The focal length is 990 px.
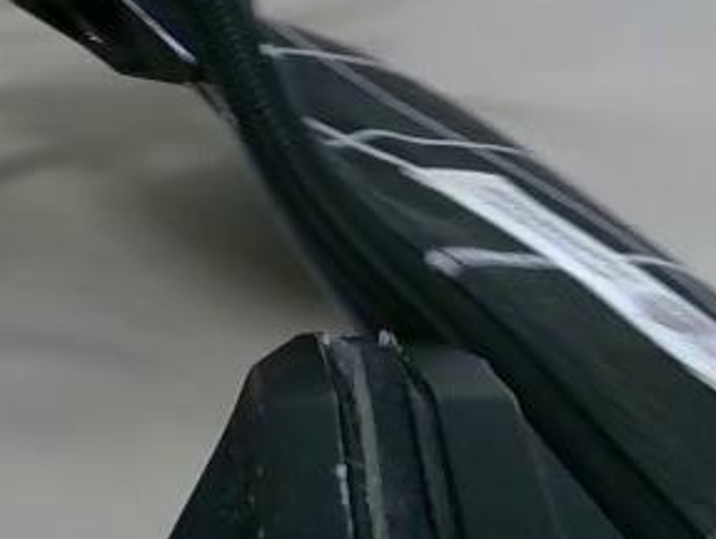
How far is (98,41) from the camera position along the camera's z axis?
0.148 meters

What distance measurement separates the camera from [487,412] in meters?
0.073

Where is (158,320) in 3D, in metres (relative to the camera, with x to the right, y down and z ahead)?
(-0.040, 0.010, 0.194)

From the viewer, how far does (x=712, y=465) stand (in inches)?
4.05

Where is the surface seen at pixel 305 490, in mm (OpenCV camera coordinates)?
(-4, 15, 66)

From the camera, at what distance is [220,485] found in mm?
70

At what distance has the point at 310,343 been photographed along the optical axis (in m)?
0.083

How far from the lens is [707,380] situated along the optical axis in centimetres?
11.4

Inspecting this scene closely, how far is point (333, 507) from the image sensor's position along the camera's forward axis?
6.5cm

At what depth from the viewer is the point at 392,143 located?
131 mm

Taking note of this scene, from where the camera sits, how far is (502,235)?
12.4cm

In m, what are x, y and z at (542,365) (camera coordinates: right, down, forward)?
(0.019, 0.010, 0.106)
